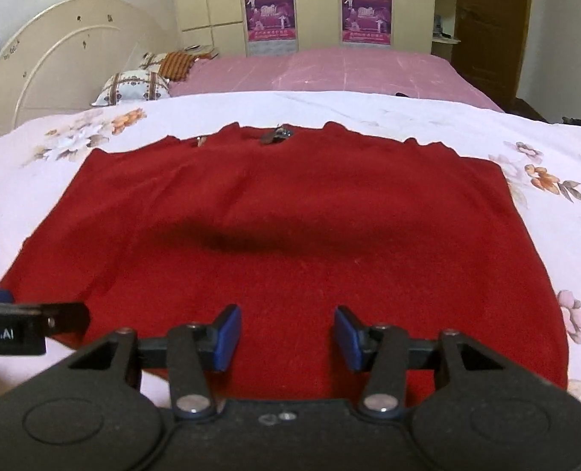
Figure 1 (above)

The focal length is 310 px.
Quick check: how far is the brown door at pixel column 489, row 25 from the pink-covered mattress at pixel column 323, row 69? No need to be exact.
~213 cm.
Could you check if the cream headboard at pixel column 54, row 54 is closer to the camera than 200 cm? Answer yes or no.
Yes.
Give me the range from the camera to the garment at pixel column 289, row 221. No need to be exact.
~22 cm.
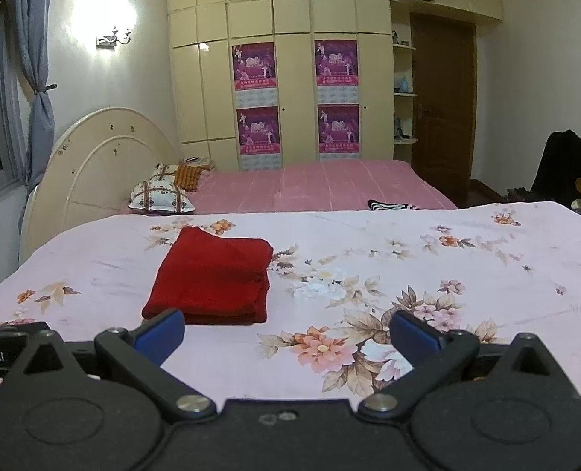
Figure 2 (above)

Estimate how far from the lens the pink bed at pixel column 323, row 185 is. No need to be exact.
~188 cm.
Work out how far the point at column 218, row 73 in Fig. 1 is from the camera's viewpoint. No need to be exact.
~161 cm.
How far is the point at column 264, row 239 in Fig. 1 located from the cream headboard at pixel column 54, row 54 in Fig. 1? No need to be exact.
~154 cm.
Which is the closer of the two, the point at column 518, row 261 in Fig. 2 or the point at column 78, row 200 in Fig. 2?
The point at column 518, row 261 in Fig. 2.
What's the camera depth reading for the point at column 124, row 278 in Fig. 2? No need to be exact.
~61 cm.
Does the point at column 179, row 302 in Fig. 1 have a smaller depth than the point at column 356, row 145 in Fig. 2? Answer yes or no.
Yes.
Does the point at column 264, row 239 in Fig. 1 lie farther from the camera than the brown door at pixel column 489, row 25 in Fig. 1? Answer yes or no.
No.
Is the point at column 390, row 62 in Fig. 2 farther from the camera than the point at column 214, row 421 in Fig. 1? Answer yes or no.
Yes.
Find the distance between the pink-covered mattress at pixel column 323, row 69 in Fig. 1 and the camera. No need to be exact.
~135 cm.
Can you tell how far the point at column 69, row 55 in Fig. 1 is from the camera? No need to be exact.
~107 cm.
